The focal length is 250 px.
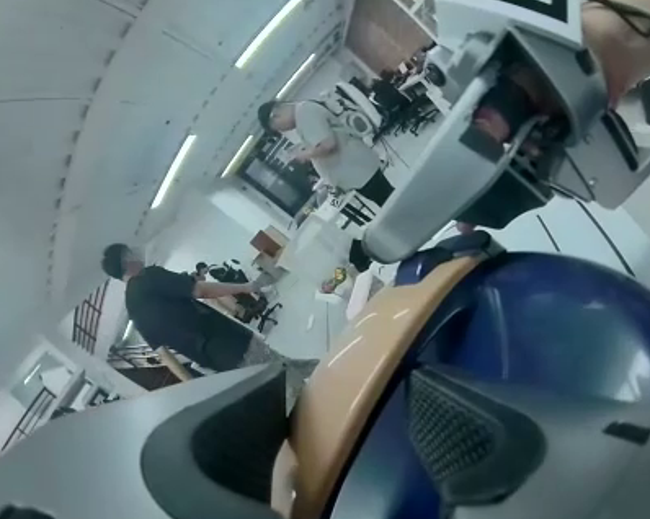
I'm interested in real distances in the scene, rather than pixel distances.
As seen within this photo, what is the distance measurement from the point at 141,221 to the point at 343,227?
3.782 meters

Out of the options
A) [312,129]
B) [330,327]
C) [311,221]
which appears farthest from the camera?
[330,327]

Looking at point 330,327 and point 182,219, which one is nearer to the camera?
point 330,327

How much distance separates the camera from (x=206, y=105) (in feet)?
10.152

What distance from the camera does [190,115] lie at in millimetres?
2918

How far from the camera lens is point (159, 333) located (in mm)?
1216

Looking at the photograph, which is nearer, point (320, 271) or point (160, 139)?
point (320, 271)

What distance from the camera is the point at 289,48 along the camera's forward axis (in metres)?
3.697

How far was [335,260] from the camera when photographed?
1631 mm

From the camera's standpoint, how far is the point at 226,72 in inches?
111.14

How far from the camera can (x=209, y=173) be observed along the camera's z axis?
490.9cm

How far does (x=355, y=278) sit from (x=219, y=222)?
13.586ft

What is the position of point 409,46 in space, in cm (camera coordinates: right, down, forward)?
(141.9, -375.5, 330.7)

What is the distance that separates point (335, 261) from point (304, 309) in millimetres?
1759

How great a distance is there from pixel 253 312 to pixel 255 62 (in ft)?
12.877

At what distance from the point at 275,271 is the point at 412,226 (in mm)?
5117

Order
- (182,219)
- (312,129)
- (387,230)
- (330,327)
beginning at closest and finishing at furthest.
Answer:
(387,230) < (312,129) < (330,327) < (182,219)

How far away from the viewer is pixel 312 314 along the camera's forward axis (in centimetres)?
294.0

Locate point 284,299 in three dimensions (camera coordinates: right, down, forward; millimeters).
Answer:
(-670, 668, 4079)

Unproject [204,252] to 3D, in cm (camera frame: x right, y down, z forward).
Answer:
(-246.7, -13.7, 483.9)

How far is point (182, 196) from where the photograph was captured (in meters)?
4.635

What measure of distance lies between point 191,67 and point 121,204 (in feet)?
6.644
